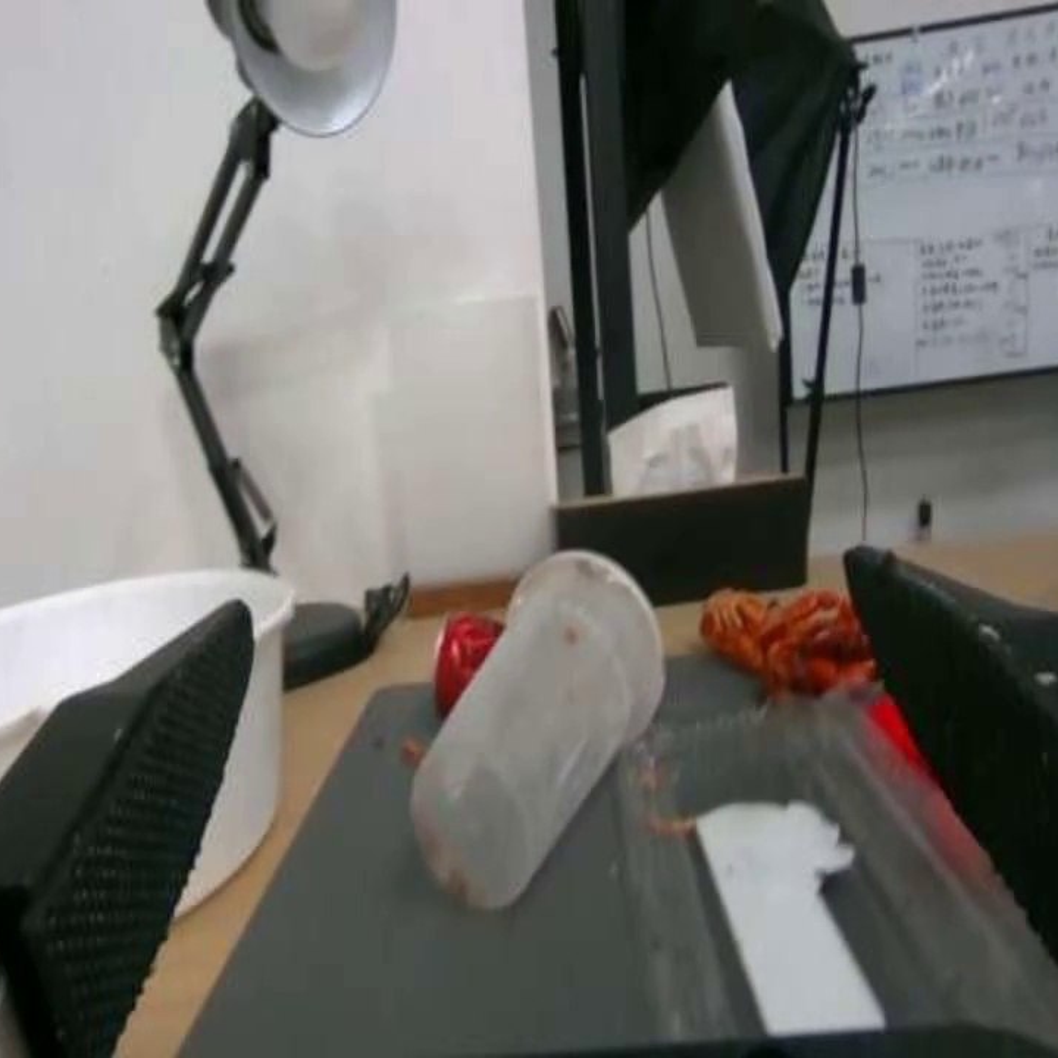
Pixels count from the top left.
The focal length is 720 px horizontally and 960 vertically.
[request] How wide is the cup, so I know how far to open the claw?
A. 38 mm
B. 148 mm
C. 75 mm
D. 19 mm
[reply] C
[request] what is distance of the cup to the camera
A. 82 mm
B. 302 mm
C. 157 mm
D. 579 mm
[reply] B
